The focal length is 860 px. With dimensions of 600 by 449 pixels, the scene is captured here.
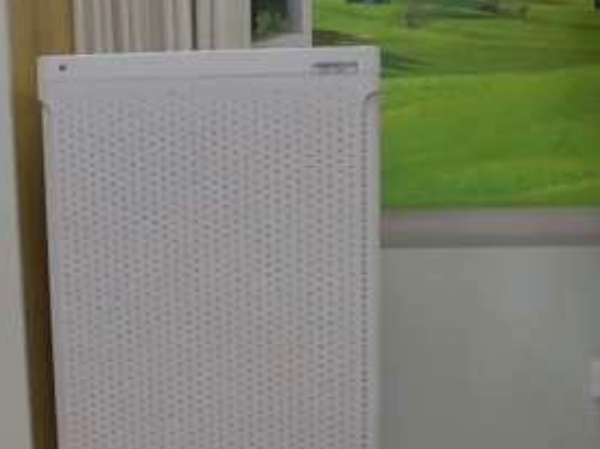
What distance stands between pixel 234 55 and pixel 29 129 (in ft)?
1.300

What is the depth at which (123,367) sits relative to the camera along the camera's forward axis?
143.4 cm

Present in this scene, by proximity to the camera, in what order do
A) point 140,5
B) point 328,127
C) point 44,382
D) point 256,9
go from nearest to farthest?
point 328,127
point 44,382
point 140,5
point 256,9

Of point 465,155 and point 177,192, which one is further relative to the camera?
point 465,155

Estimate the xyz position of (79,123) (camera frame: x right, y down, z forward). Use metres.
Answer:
(-0.360, -0.164, 1.404)

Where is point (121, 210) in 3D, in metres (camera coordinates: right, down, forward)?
(-0.296, -0.022, 1.412)

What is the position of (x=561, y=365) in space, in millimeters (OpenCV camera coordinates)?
(575, 312, 1893)

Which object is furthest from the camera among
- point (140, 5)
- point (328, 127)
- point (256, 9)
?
point (256, 9)

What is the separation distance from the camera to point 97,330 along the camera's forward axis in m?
1.432

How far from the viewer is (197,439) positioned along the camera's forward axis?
56.44 inches

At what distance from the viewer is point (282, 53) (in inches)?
54.02

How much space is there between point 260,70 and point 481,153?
0.676 m

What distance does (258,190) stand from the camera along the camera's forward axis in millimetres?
1391

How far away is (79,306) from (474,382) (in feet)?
3.035

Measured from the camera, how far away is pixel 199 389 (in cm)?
142.6

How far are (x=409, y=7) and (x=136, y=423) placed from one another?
1.035 metres

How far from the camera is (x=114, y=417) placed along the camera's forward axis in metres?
1.443

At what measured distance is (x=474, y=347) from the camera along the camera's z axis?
1.906 metres

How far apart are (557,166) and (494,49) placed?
0.283 metres

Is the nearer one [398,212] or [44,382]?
[44,382]

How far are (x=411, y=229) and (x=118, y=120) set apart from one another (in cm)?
75.3

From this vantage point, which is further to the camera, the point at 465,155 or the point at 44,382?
the point at 465,155

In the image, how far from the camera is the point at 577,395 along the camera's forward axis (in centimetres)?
189.5
